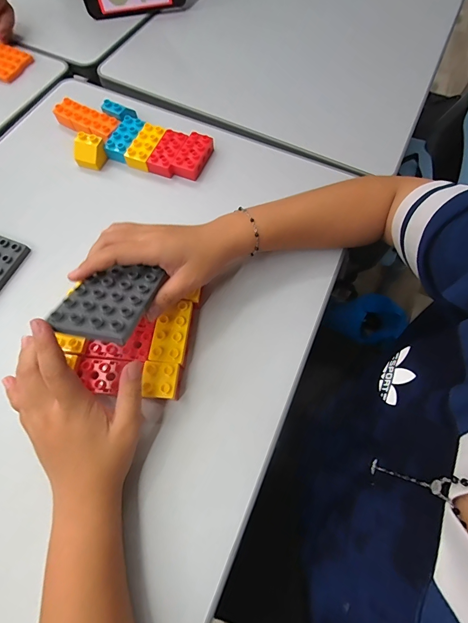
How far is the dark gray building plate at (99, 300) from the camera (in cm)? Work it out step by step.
Edges: (46, 321), (167, 276)
Real span ≈ 10.8 cm
Span in pixels = sqrt((167 - 46)^2 + (321 - 276)^2) = 129 px
Focal length ≈ 330 px
Depth = focal length * real span / span in pixels = 330 * 10.8 / 129 = 27.6 cm
